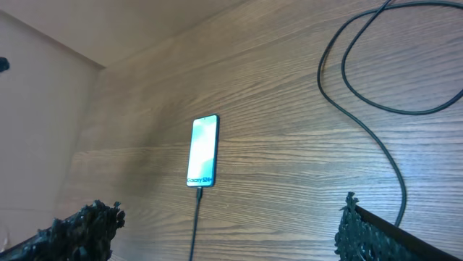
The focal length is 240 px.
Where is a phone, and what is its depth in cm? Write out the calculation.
Pixel: (205, 133)
Edges: (200, 186), (206, 116)
Size in pixels = sqrt((206 - 200)^2 + (186 - 116)^2) = 70 px
True size ≈ 15.8 cm
Distance = focal length * true size / size in pixels = 240 * 15.8 / 70 = 54.2 cm
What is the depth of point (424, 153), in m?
0.300
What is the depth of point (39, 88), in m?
0.877
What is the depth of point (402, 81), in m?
0.341
